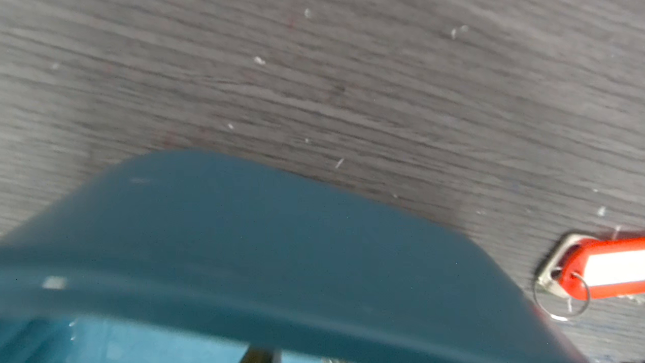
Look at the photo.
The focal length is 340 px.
**Question:** If the red-tagged key at pixel (633, 266) were moved to the opposite side of the gripper, would it then be to the left of the gripper from the camera's view?
**Answer:** yes

**Question:** From the camera's perspective, if the gripper moves sideways to knock the red-tagged key at pixel (633, 266) aside, is the gripper side farthest from the red-tagged key at pixel (633, 266) its left or right?
**Answer:** left

